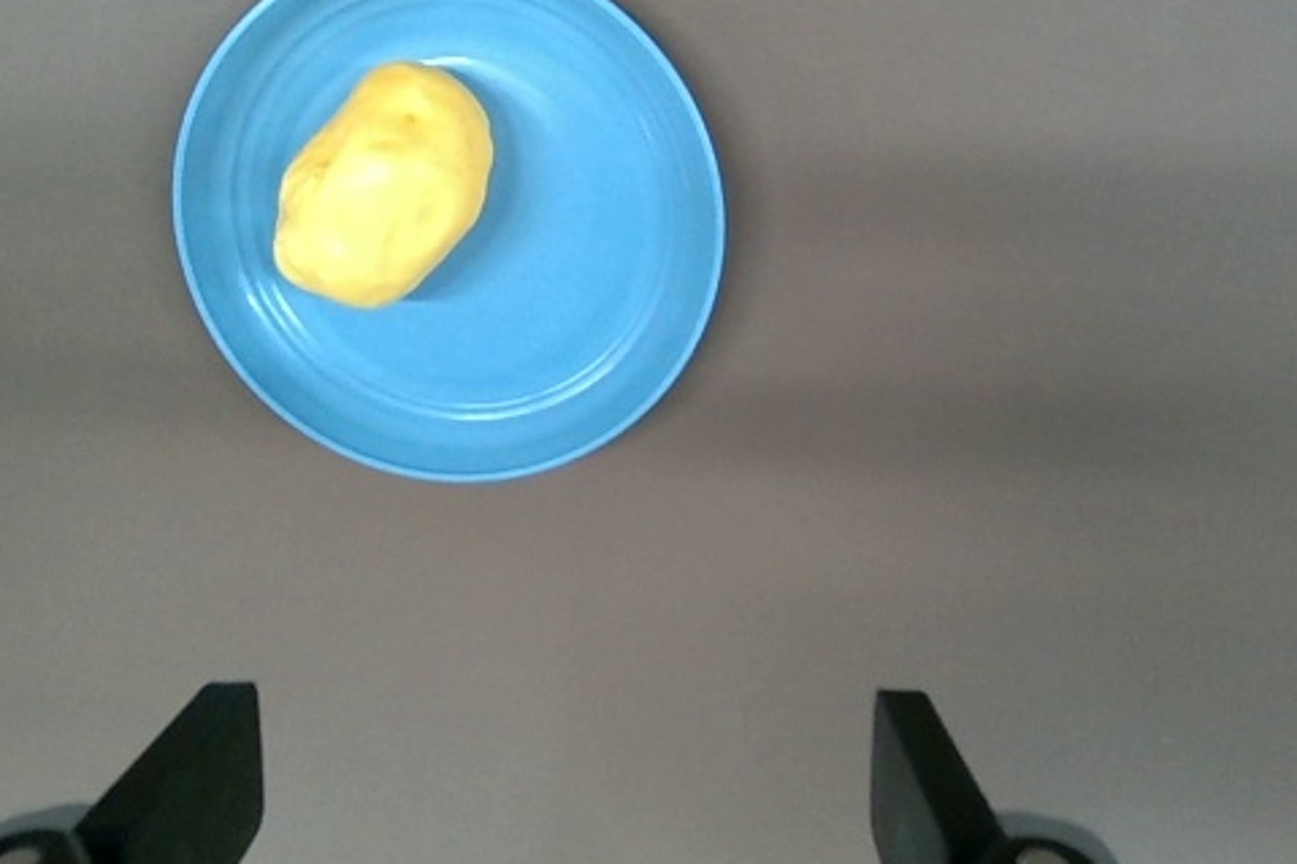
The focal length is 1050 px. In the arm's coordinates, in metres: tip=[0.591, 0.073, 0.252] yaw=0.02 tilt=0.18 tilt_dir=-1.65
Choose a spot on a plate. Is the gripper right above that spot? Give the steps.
Plate: pixel (564, 315)
Where the gripper would land: (622, 301)
Gap right in the picture ≈ -0.022 m
Gap up in the picture ≈ -0.007 m
Picture right, in the arm's axes = (cos(yaw), sin(yaw)) = (cos(0.02), sin(0.02)) = (1.000, 0.020)
Picture up, in the arm's axes = (-sin(yaw), cos(yaw)) = (-0.020, 1.000)
Move = gap right * picture right + gap up * picture up = -0.022 * (1.000, 0.020) + (-0.007) * (-0.020, 1.000) = (-0.022, -0.007) m
Goal = tip + move = (0.591, 0.073) + (-0.022, -0.007) = (0.569, 0.066) m
Length of the move = sqrt((-0.022)^2 + (-0.007)^2) = 0.023 m
Lined up (within 0.02 m)? 0.023 >= 0.02, so no
